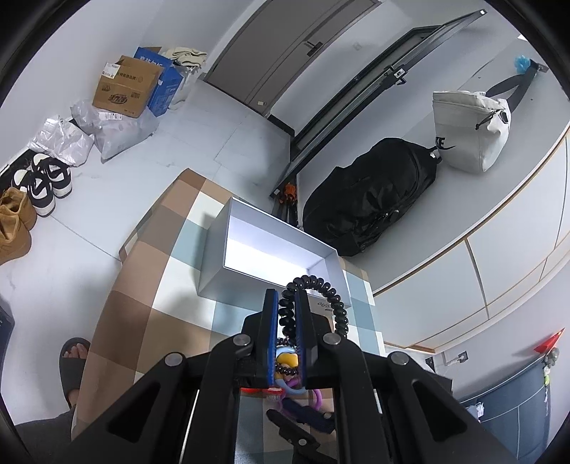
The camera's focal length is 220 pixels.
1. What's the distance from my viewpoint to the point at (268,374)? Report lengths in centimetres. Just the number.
6.6
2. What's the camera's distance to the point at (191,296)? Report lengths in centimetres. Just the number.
20.5
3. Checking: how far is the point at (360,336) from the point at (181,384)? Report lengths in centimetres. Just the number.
35.3
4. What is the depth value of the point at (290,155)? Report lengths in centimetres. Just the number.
190.3
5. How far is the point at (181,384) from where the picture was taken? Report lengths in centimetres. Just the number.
5.7
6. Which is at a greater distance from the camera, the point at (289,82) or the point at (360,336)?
point at (289,82)
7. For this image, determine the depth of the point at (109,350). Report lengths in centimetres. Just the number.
11.9
